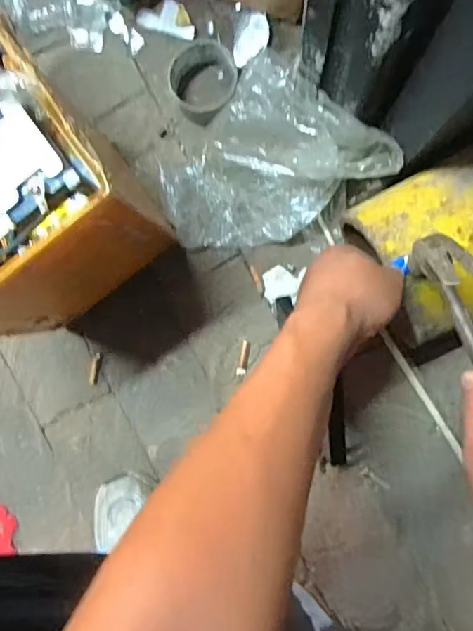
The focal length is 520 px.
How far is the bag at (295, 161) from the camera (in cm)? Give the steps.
Edges: (182, 245), (372, 127)
Actual size ≈ 24.6 cm
Size in the image = √((372 − 182)² + (245 − 127)²) = 224 px
Distance = focal length × actual size / size in the image = 520 × 24.6 / 224 = 57.1 cm
